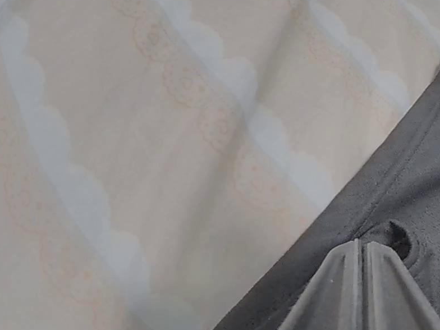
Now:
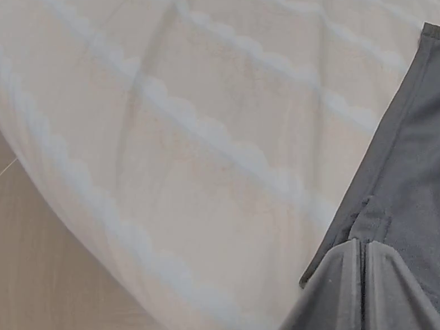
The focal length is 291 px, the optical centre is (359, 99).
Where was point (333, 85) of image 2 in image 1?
[278, 104]
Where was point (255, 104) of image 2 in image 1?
[130, 105]
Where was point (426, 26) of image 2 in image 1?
out of view
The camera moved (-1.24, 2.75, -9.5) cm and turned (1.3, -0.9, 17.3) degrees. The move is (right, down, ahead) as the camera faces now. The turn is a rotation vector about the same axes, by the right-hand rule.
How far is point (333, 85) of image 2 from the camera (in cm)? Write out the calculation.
Match in image 1: (278, 104)
Lens distortion: small
With the camera's turn undone = (278, 104) rotated by (-1.3, 0.9, -17.3) degrees = (289, 134)
Disparity in y = 134 − 85 = 49 px
Pixels from centre = 134 − 99 = 35 px
Depth = (focal length × move down − pixels from centre × move ahead) / disparity = (291 × 2.75 − 35 × (-9.5)) / 49 = (800.25 − (-332.5)) / 49 = 1132.75 / 49 = 23.1 cm
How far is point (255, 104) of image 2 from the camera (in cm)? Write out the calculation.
Match in image 1: (130, 105)
Lens distortion: too large to triangulate
Depth ≈ 19.3 cm
